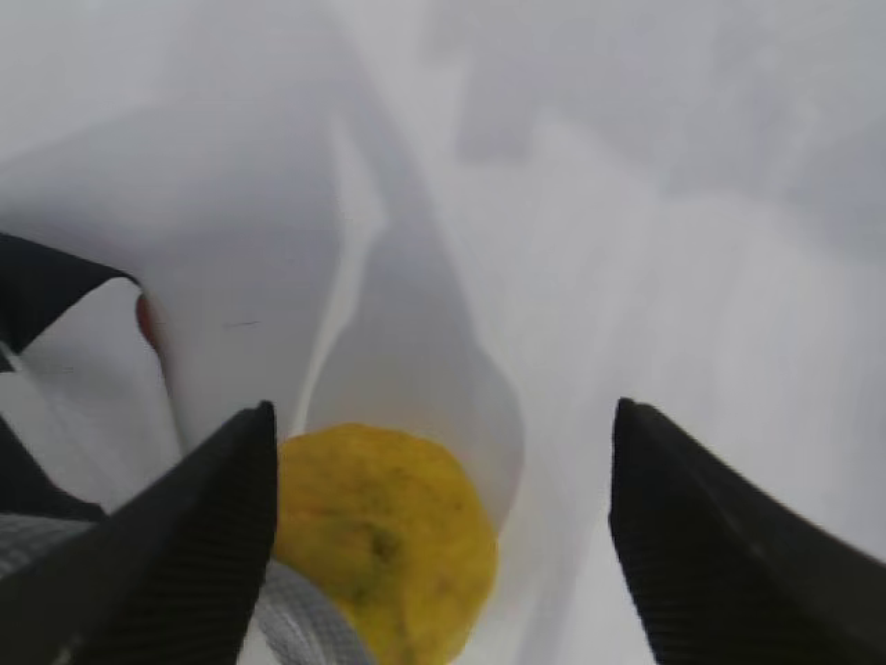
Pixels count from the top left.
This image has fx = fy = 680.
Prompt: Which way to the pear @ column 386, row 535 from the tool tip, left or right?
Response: left

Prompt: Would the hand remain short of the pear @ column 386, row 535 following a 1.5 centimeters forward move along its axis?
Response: yes

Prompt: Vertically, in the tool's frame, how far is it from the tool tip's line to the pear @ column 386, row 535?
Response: down by 5.2 centimeters

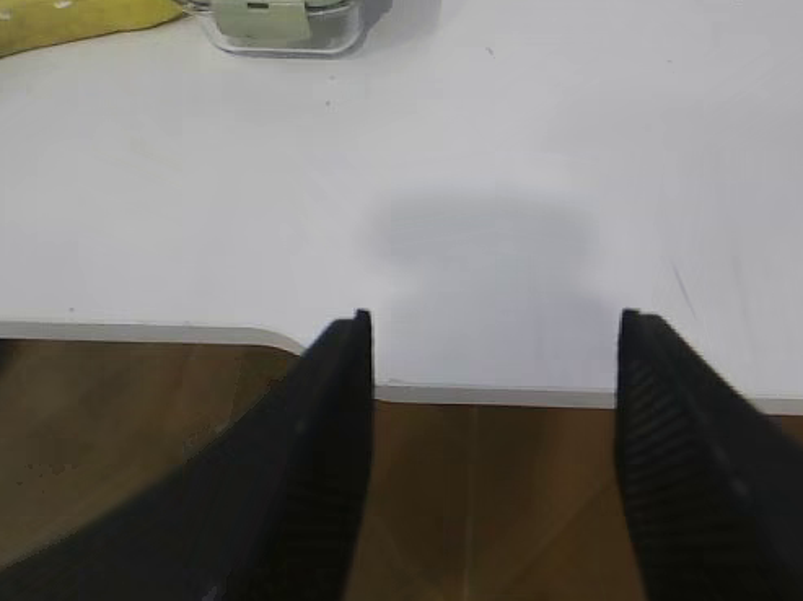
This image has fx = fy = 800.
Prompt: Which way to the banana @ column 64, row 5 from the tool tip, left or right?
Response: left

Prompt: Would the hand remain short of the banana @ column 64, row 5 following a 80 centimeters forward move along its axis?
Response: no

